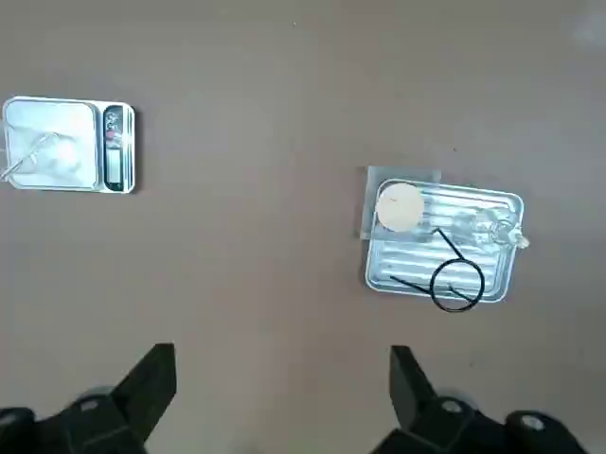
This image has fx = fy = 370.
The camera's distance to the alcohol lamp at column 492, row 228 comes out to 64 cm.
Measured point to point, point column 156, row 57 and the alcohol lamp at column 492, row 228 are 64 cm apart.
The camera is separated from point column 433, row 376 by 69 cm.
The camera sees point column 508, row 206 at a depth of 64 cm.
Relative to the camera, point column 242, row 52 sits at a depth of 60 cm.
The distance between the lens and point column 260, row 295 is 67 cm.
